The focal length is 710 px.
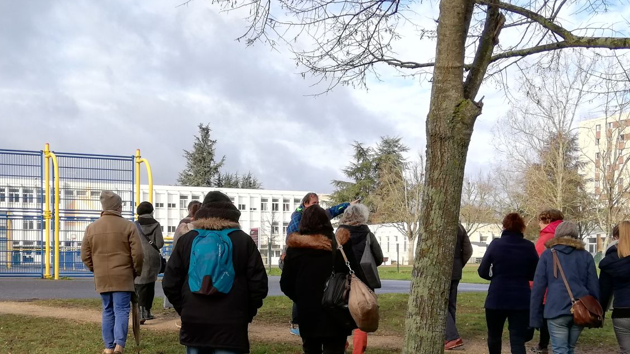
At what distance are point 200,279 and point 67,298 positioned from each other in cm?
908

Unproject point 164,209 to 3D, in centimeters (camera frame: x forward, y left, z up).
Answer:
(4993, 1074, -235)

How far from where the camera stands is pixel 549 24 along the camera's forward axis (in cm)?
824

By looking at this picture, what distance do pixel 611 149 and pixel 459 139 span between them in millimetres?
27567

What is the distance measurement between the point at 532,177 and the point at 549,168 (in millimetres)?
1109

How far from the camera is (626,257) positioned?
720cm

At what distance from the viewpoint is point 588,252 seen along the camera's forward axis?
726 cm

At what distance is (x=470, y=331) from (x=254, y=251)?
22.7ft

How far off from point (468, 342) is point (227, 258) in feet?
20.1

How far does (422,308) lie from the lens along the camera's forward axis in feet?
17.9

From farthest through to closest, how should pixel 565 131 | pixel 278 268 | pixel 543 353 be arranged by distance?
pixel 278 268 → pixel 565 131 → pixel 543 353

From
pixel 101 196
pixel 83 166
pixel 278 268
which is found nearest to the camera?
pixel 101 196

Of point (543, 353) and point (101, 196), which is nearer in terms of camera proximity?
point (101, 196)

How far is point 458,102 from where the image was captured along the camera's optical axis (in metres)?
5.57

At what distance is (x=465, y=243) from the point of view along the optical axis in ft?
31.9

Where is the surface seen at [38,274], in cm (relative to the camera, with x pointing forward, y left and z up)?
(1685, 679, -239)

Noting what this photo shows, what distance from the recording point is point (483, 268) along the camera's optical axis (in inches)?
307

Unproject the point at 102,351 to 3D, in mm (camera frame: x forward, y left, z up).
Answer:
(8019, 2463, -2028)

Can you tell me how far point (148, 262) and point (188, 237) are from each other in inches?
180

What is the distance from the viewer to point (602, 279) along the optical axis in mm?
7369

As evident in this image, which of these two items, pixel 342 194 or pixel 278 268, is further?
pixel 342 194

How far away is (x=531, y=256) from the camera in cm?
783

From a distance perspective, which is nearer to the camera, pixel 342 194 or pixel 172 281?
pixel 172 281
